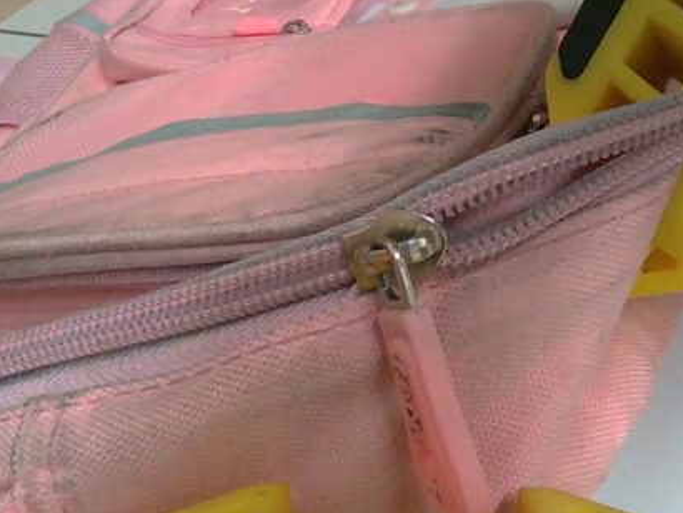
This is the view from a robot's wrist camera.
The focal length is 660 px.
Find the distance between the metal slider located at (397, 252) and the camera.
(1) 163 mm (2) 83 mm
2
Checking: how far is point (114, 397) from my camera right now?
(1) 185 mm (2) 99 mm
2
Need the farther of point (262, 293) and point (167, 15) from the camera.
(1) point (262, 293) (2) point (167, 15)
2
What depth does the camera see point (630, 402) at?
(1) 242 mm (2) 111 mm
2
